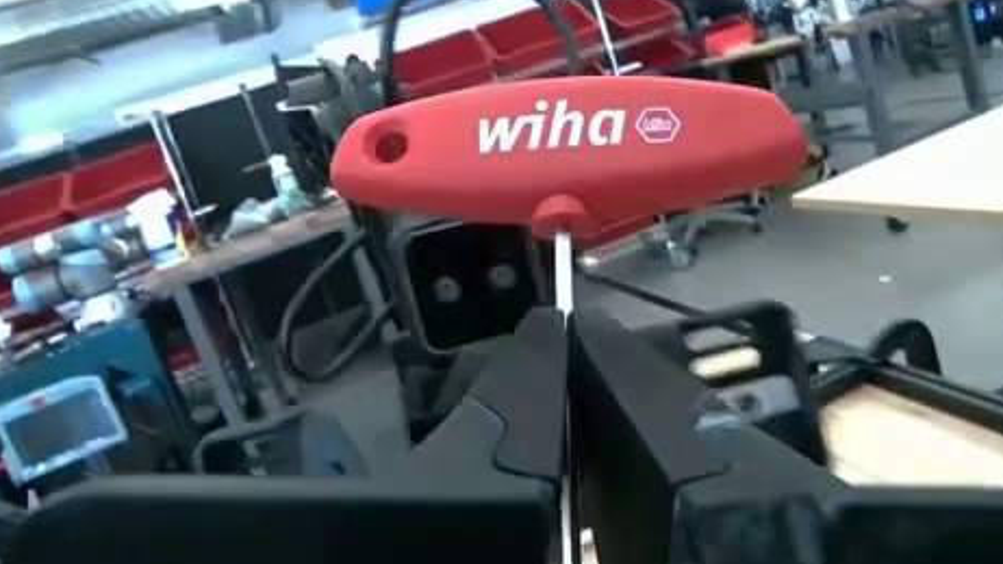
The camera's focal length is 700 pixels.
(1) What's the red handle near (576, 152)'s width?
Solution: About 0.025 m.
(2) How long is the red handle near (576, 152), measured along its longest visible side?
Solution: Roughly 0.076 m.
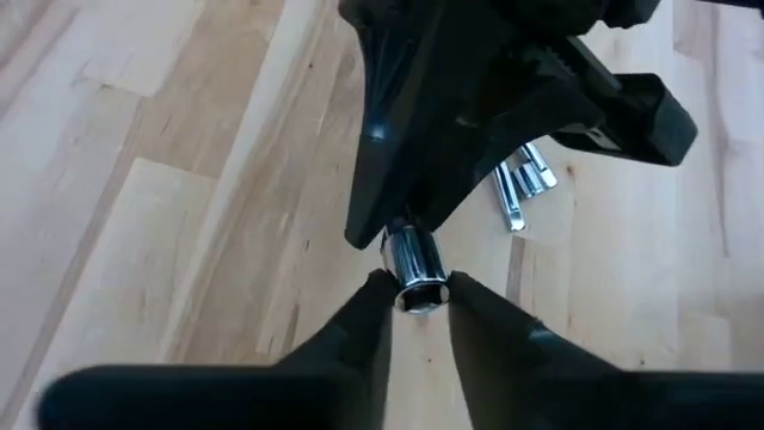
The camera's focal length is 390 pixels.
(3) What's the small shiny socket near (414, 266)'s width?
Solution: About 0.013 m.
(4) How long is the small shiny socket near (414, 266), measured along its longest visible side?
Solution: Roughly 0.025 m.
